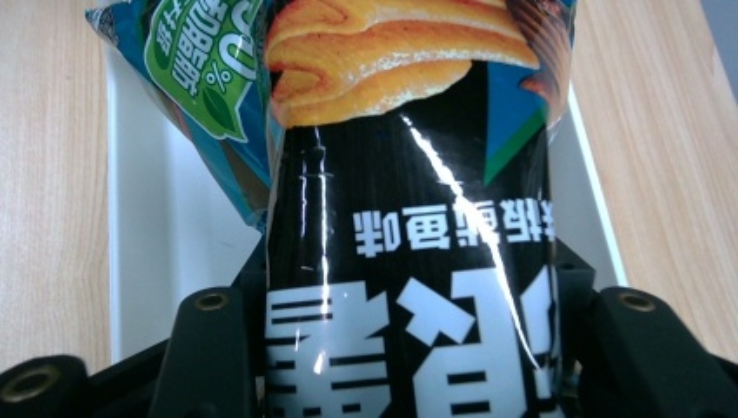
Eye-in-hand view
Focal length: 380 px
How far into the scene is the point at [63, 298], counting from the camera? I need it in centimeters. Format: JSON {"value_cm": 17.3}
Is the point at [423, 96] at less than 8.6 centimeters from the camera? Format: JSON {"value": true}
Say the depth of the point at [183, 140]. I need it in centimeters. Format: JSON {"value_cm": 20.2}
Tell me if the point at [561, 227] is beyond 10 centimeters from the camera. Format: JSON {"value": true}
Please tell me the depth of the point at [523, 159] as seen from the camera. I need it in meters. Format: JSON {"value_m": 0.065}
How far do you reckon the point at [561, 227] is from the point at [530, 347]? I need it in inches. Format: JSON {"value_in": 5.4}
